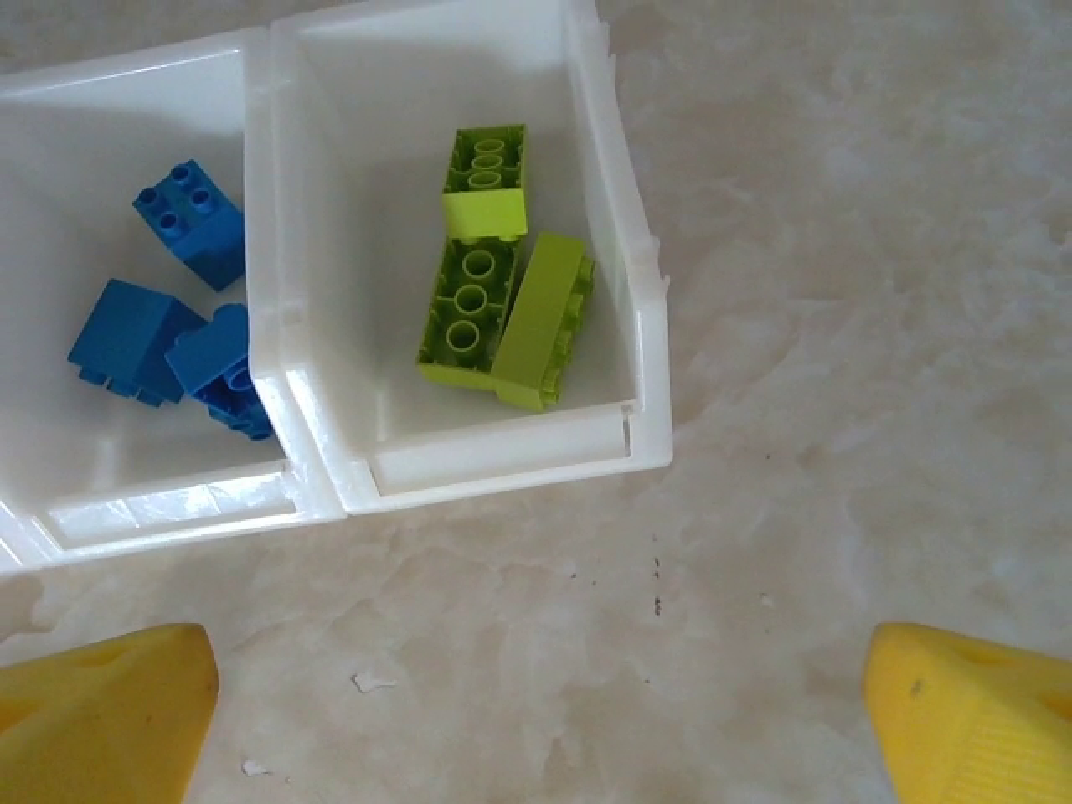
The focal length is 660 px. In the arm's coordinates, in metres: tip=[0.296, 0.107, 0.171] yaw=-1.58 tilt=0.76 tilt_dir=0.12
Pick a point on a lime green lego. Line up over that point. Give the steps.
Lime green lego: pixel (533, 355)
Where the gripper would land: (589, 632)
Gap right in the image ≈ -0.017 m
Gap up in the image ≈ 0.099 m
Image right, in the arm's axes = (cos(yaw), sin(yaw)) = (cos(-1.58), sin(-1.58)) = (-0.009, -1.000)
Image up, in the arm's axes = (-sin(yaw), cos(yaw)) = (1.000, -0.009)
Move = gap right × image right + gap up × image up = -0.017 × (-0.009, -1.000) + 0.099 × (1.000, -0.009) = (0.099, 0.016) m
New position = tip + move = (0.296, 0.107) + (0.099, 0.016) = (0.395, 0.123) m
Length of the move = √(0.099² + 0.016²) = 0.100 m
Lined up to begin with (within 0.02 m)? 0.100 ≥ 0.02, so no
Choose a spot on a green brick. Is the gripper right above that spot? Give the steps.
Green brick: pixel (474, 283)
Where the gripper would land: (589, 632)
Gap right in the image ≈ -0.042 m
Gap up in the image ≈ 0.137 m
Image right, in the arm's axes = (cos(yaw), sin(yaw)) = (cos(-1.58), sin(-1.58)) = (-0.009, -1.000)
Image up, in the arm's axes = (-sin(yaw), cos(yaw)) = (1.000, -0.009)
Move = gap right × image right + gap up × image up = -0.042 × (-0.009, -1.000) + 0.137 × (1.000, -0.009) = (0.137, 0.041) m
New position = tip + move = (0.296, 0.107) + (0.137, 0.041) = (0.433, 0.148) m
Length of the move = √(0.137² + 0.041²) = 0.143 m
Lined up (within 0.02 m)? 0.143 ≥ 0.02, so no
